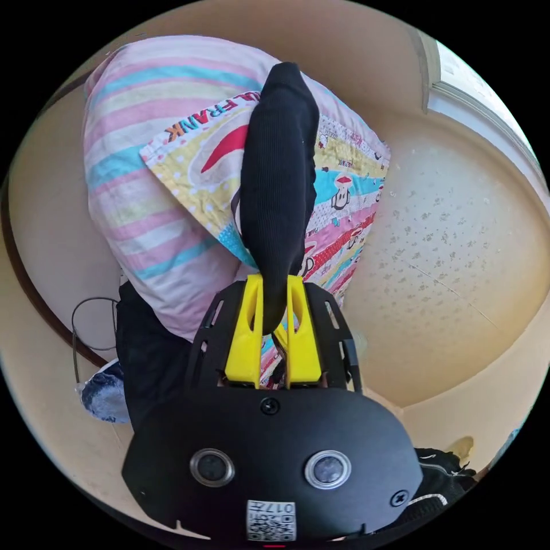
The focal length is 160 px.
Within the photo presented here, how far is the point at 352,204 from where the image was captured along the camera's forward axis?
82.6 centimetres

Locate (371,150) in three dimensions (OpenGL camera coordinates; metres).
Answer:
(0.560, 0.768, -0.670)

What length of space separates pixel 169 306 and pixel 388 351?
2814mm

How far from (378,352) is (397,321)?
77.9 centimetres

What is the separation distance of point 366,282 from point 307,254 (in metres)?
1.50

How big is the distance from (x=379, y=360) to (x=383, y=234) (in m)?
2.09

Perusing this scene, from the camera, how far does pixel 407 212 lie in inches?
45.19

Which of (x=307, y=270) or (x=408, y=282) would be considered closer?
(x=307, y=270)

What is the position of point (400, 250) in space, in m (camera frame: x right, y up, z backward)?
(1.274, 0.320, -1.370)

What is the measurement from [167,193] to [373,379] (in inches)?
149.36

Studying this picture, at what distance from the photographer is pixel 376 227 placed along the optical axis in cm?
144.3

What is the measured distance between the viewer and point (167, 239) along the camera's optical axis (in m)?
0.24

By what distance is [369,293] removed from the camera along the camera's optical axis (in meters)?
1.87

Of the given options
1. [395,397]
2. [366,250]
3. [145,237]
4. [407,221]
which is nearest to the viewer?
[145,237]

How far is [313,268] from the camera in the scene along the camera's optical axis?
0.80 m

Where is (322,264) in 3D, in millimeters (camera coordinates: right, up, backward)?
(252, 93, -876)

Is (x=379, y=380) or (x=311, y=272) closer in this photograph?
(x=311, y=272)

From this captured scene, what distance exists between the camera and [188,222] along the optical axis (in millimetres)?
253

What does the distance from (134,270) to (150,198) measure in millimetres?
136

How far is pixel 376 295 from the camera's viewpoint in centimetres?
180.9

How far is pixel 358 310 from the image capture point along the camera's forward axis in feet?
6.94

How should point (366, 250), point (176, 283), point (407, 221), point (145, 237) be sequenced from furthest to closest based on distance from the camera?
point (366, 250) > point (407, 221) > point (176, 283) > point (145, 237)

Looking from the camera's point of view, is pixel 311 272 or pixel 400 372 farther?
pixel 400 372
